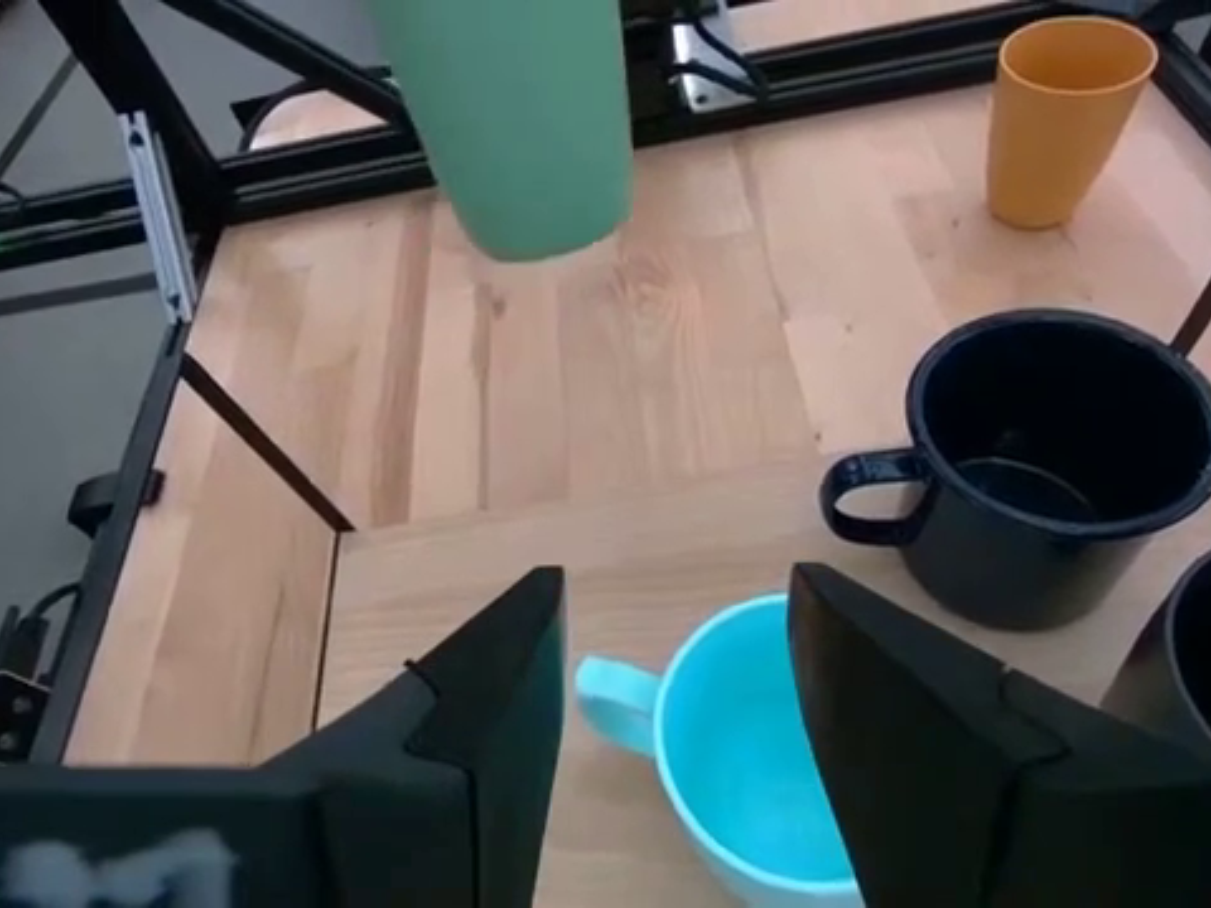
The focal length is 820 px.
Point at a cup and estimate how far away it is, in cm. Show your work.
Position in the image: (1078, 61)
Edge pixels: (994, 86), (1113, 146)
Apparent size = sqrt((1113 - 994)^2 + (146 - 86)^2) = 133 px
Physical size ≈ 7.5 cm
Depth = focal length * physical size / apparent size = 820 * 7.5 / 133 = 46.2 cm
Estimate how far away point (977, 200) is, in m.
0.54
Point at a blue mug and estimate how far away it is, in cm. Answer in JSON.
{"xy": [707, 717], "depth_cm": 27.8}
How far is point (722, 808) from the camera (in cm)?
29.8
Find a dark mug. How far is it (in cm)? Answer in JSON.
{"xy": [1065, 455], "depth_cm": 34.8}
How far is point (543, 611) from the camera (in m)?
0.09
